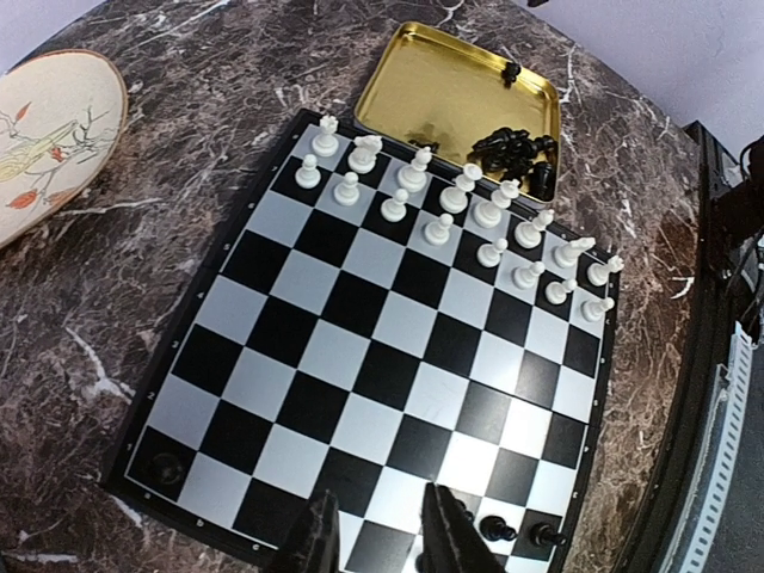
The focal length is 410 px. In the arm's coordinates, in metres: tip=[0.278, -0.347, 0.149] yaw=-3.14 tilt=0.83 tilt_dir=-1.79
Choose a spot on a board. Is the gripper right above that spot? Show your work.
Board: at (358, 358)
Going straight down, the gripper lands at: (329, 475)
Offset right in the picture ≈ 0.015 m
Offset up in the picture ≈ 0.064 m
Picture right, in the arm's axes = (cos(yaw), sin(yaw)) = (cos(-3.14), sin(-3.14)) = (-1.000, -0.002)
Picture up, in the arm's axes = (-sin(yaw), cos(yaw)) = (0.002, -1.000)
Move = offset right × picture right + offset up × picture up = 0.015 × (-1.000, -0.002) + 0.064 × (0.002, -1.000) = (-0.015, -0.064) m
Target = tip + move = (0.278, -0.347) + (-0.015, -0.064) = (0.263, -0.411) m
Distance to move = √((-0.015)² + (-0.064)²) = 0.066 m
Lined up (within 0.02 m)? 0.066 ≥ 0.02, so no
